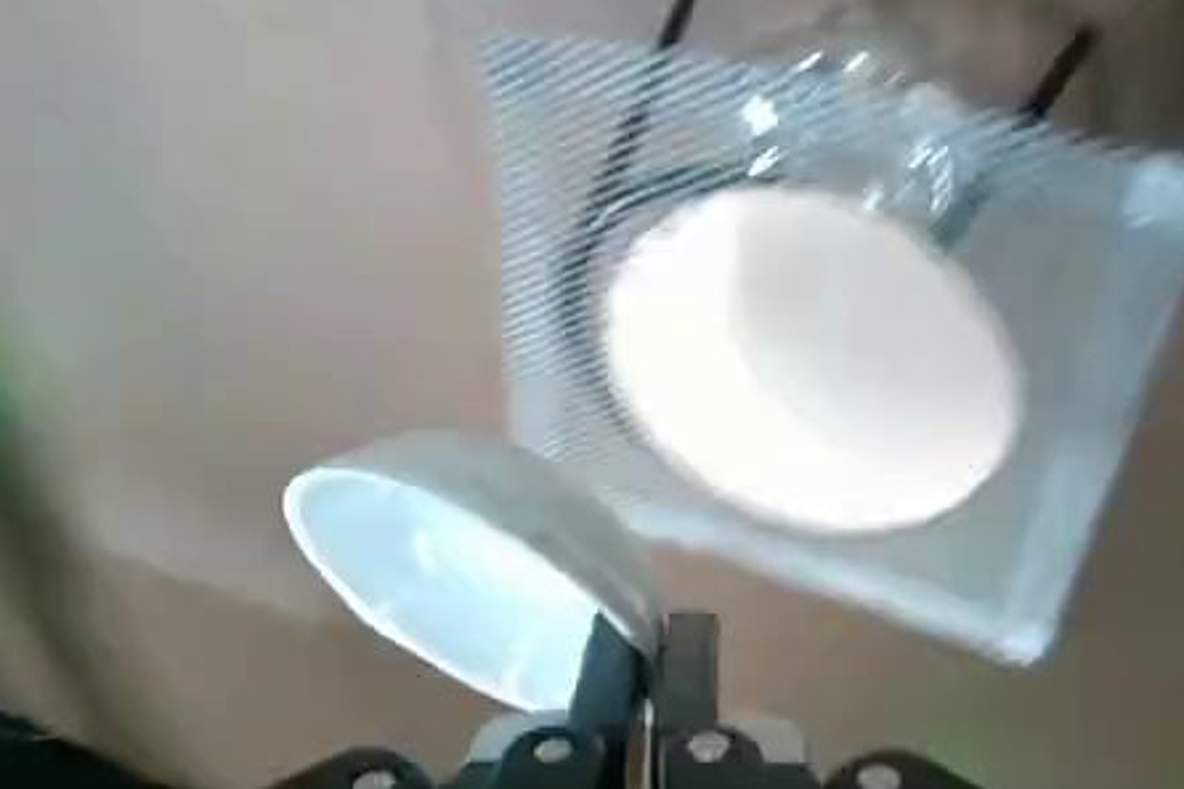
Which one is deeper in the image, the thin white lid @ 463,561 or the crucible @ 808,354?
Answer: crucible
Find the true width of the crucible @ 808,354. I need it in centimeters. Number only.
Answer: 8
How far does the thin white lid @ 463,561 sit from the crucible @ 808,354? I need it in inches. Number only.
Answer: 3
